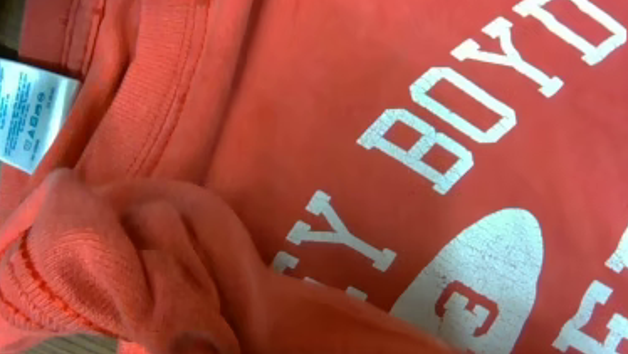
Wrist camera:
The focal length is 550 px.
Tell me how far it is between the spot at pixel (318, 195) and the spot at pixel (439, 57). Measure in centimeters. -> Close to 7 centimeters.
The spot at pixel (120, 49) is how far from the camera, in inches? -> The camera is 7 inches from the spot at pixel (120, 49).
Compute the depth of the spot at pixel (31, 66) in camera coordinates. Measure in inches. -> Roughly 6 inches from the viewpoint.
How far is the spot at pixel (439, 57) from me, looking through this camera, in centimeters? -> Approximately 20 centimeters.
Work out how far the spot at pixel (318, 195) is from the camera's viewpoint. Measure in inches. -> Approximately 8 inches.
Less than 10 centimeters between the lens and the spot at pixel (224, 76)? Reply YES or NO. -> NO.
